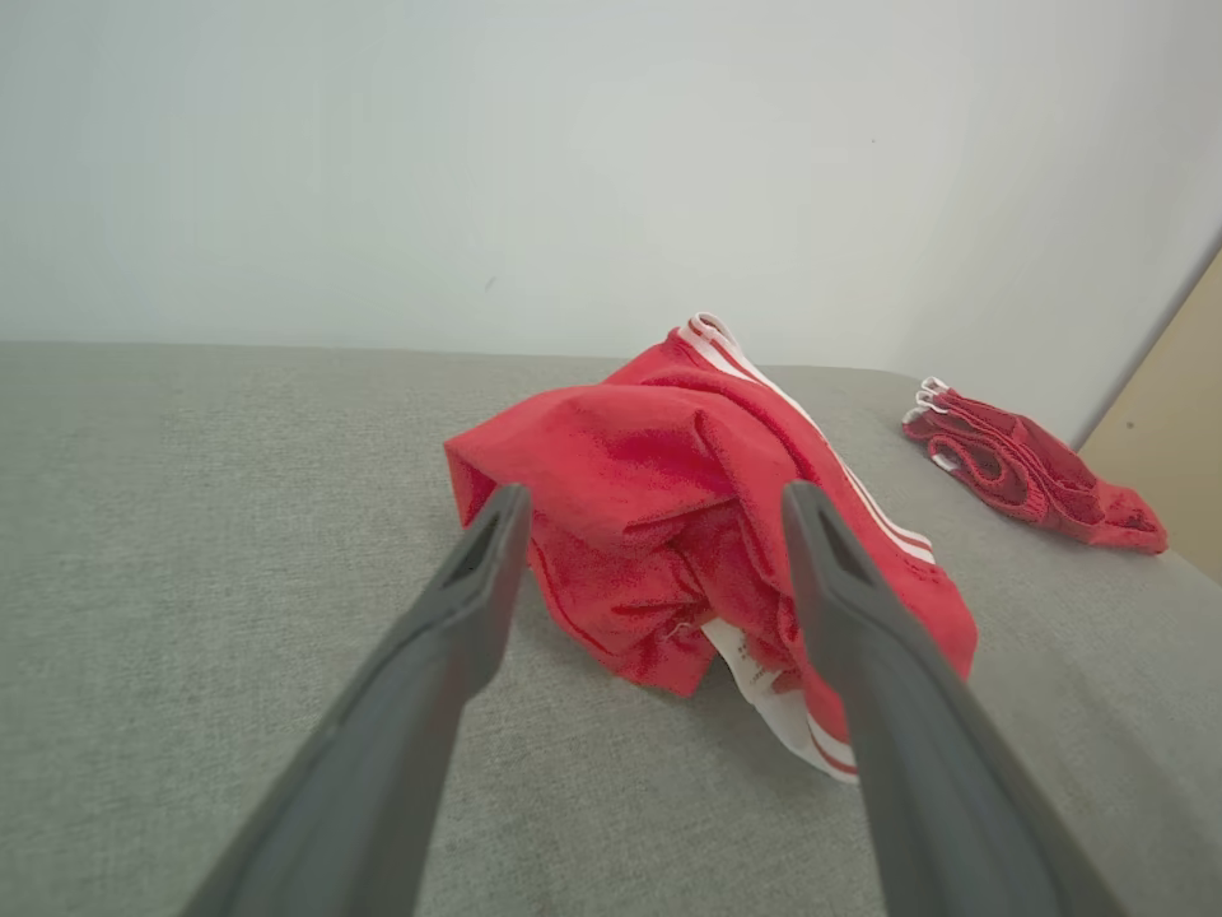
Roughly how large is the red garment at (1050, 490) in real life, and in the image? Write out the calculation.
Real size ≈ 18.8 cm
Edges: (918, 400), (1139, 551)
Size in the image = √((1139 - 918)² + (551 - 400)²) = 268 px
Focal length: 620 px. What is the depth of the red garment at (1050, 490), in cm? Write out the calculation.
Depth = focal length × real size / size in the image = 620 × 18.8 / 268 = 43.5 cm
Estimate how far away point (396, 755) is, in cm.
6.3
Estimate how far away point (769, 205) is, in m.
0.65
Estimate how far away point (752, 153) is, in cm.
60.9
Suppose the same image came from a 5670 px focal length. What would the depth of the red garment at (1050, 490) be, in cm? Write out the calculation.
Depth = focal length × real size / size in the image = 5670 × 18.8 / 268 = 397.7 cm
